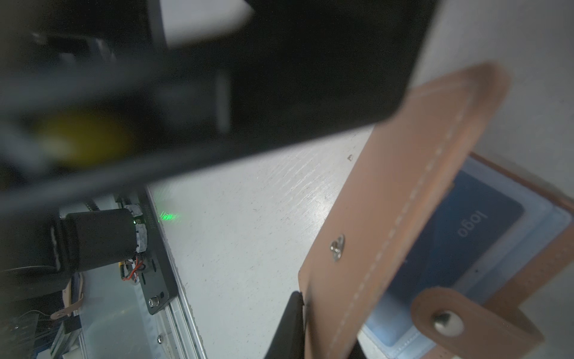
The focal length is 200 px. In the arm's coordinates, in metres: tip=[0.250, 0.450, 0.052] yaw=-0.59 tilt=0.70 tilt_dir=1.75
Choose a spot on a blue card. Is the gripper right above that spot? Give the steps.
Blue card: pixel (459, 249)
Where the gripper would land: (327, 270)
Error right in the image ~ 0.067 m
Error up in the image ~ 0.023 m
Image right, in the arm's axes = (cos(yaw), sin(yaw)) = (cos(-0.59), sin(-0.59)) = (0.831, -0.556)
Image up, in the arm's axes = (-sin(yaw), cos(yaw)) = (0.556, 0.831)
Move = error right * image right + error up * image up = 0.067 * (0.831, -0.556) + 0.023 * (0.556, 0.831) = (0.068, -0.018) m
New position = tip + move = (0.250, 0.450) + (0.068, -0.018) = (0.318, 0.432) m
Length of the move = sqrt(0.068**2 + (-0.018)**2) = 0.070 m
Lined up (within 0.02 m)? 0.070 >= 0.02, so no
